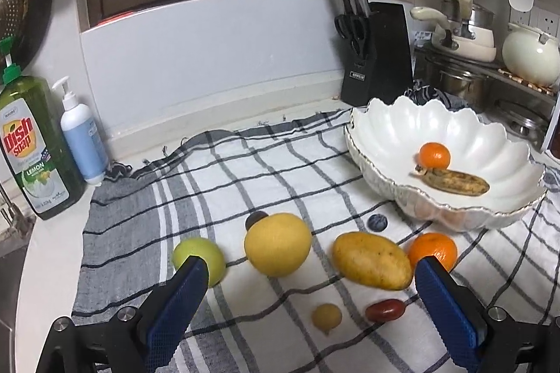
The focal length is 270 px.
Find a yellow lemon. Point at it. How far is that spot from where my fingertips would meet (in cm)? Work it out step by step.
Where the fingertips would meet: pixel (311, 253), depth ≈ 13.1 cm
Yellow lemon: pixel (277, 243), depth ≈ 21.6 cm
Forward = object depth - fingertip depth = 21.6 - 13.1 = 8.5 cm
Right of the fingertips ≈ -2.8 cm
Down from the fingertips ≈ 1.4 cm
Total distance = √(forward² + right² + down²) = √(8.5² + (-2.8)² + 1.4²) = 9.1 cm
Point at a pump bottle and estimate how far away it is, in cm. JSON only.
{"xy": [82, 135], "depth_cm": 29.8}
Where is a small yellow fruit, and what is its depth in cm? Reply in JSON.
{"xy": [326, 317], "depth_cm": 19.1}
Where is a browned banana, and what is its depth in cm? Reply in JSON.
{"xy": [454, 181], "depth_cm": 30.3}
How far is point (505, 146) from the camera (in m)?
0.344
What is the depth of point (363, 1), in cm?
39.4
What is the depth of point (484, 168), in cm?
36.0
